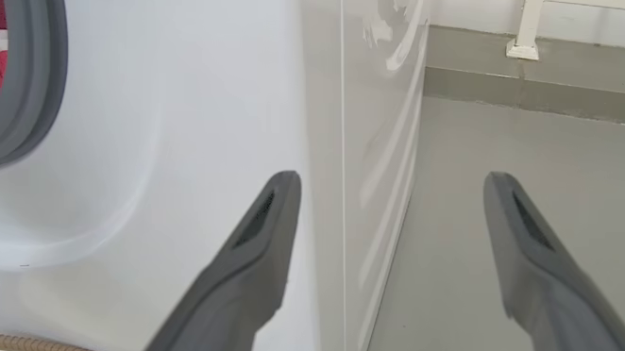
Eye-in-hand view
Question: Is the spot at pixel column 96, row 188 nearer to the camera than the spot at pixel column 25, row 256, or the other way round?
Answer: The spot at pixel column 96, row 188

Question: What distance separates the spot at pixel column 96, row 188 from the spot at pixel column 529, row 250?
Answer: 29.0 centimeters

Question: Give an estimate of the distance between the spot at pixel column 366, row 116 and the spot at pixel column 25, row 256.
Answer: 27.4 centimeters

